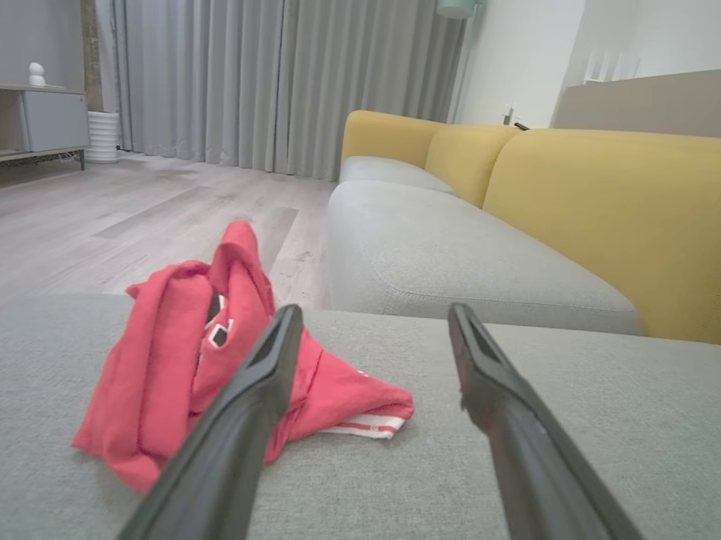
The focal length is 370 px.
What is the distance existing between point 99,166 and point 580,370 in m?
3.176

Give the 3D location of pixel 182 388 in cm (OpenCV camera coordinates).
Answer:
(-9.8, 6.5, 20.1)

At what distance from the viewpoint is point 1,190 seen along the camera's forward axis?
5.872ft

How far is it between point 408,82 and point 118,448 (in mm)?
3630

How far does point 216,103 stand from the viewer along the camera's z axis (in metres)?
3.273

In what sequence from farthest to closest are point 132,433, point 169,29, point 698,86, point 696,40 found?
1. point 169,29
2. point 696,40
3. point 698,86
4. point 132,433

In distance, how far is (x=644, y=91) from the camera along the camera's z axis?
3.921ft

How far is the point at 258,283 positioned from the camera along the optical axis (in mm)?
281

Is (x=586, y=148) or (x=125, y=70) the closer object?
(x=586, y=148)

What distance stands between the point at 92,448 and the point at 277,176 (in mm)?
3281

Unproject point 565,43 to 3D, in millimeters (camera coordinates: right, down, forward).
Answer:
(943, -1049, 1666)

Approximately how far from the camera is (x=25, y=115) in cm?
189.2

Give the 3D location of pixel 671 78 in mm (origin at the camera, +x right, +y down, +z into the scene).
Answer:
(969, -602, 1097)

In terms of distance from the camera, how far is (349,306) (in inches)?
27.86

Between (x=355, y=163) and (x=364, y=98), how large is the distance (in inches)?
57.95

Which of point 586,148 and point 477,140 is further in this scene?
point 477,140

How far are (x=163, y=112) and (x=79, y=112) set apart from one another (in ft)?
3.518

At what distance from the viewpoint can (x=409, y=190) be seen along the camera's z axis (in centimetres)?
137.1

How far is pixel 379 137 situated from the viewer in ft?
8.872

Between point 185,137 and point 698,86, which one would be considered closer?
point 698,86

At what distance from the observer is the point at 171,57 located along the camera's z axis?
3125mm

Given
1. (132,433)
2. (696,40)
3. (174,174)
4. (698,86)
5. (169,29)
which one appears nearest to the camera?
(132,433)

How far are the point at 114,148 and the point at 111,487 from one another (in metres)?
3.198
